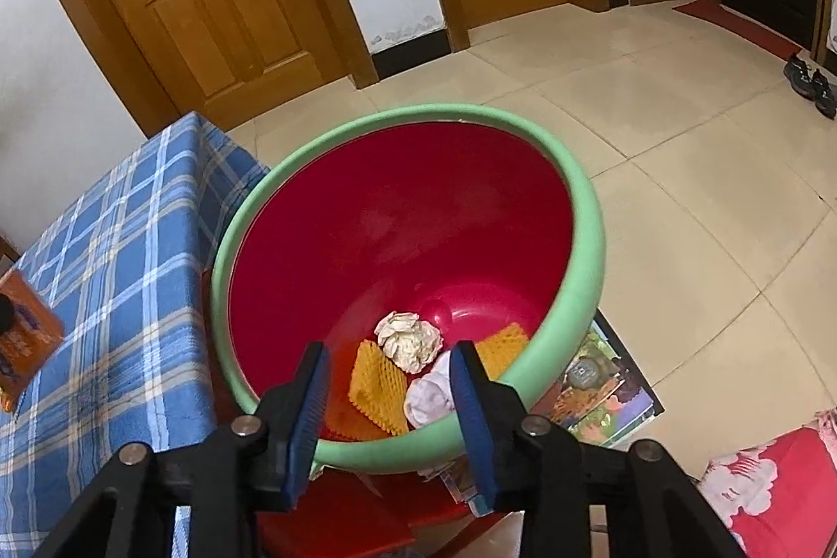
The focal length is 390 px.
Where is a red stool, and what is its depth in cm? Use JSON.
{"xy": [334, 530], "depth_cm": 20.6}
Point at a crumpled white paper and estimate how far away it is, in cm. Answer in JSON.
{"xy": [409, 340], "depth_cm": 40.0}
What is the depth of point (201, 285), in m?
0.239
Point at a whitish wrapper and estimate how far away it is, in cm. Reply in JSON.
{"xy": [429, 393], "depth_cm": 33.6}
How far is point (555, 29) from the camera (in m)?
1.481
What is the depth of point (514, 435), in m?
0.075
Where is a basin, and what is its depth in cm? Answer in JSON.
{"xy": [585, 242], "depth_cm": 15.0}
